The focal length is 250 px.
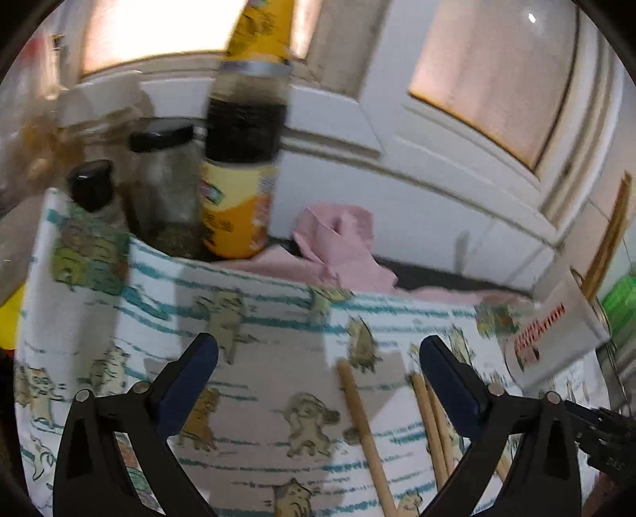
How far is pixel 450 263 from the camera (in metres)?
0.276

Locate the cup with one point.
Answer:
(552, 338)

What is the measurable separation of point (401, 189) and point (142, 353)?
0.251 meters

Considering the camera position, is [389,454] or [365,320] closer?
[389,454]

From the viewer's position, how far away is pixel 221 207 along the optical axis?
16.1 centimetres

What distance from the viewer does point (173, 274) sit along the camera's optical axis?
12.3cm

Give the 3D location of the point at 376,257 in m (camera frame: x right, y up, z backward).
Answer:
(0.067, 0.009, -0.267)

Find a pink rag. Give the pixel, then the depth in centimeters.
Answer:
(338, 247), 19.7 centimeters

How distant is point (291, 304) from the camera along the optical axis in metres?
0.160

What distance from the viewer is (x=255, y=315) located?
14.9 centimetres

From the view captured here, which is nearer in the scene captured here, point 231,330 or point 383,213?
point 231,330

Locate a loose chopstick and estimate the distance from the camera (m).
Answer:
(359, 417), 0.137 m

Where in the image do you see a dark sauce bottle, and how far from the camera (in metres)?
(242, 191), 0.154 metres

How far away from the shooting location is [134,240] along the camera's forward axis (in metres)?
0.121

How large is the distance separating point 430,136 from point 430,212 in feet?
0.326

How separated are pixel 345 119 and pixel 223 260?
15.6cm

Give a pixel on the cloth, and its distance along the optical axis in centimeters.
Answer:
(258,318), 15.1 centimeters

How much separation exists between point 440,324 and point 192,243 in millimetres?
245

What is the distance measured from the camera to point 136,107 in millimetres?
121

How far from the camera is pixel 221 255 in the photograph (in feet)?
0.625

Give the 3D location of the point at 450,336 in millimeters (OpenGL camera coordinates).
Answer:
(128, -67, -201)

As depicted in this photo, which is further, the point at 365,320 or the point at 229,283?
the point at 365,320
